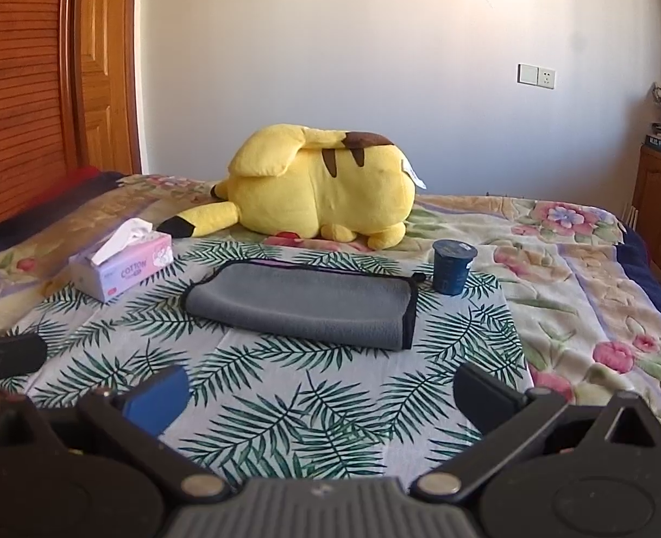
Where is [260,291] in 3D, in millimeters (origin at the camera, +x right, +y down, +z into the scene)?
(-96, 31, 548)

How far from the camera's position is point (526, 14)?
51.39 inches

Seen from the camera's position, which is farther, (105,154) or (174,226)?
(105,154)

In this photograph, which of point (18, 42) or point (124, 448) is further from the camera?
point (18, 42)

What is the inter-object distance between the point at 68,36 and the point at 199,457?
109.0 centimetres

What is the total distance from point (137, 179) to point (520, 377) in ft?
3.577

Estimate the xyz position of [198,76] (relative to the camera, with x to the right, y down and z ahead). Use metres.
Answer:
(-0.640, -0.939, 1.734)

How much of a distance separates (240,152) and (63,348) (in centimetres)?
49.5

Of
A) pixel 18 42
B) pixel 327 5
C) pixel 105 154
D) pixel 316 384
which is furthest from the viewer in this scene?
pixel 105 154

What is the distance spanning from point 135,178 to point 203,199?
27.4cm

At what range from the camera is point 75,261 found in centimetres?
51.7

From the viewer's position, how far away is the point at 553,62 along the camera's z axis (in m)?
1.367

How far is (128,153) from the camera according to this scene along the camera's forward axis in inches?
72.49

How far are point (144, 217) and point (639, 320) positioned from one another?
102.7cm

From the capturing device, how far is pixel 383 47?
1520mm

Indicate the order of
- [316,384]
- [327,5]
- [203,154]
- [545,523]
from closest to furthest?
1. [545,523]
2. [316,384]
3. [327,5]
4. [203,154]

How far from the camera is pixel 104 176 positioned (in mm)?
995

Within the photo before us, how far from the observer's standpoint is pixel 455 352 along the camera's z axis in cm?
45.8

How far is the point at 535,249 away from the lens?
78.6 cm

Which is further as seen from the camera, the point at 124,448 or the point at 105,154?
the point at 105,154

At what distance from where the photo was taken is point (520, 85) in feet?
4.767

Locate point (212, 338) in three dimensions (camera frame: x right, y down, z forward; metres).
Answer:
(-0.142, 0.082, 0.464)

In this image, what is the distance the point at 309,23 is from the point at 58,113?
1.150 m
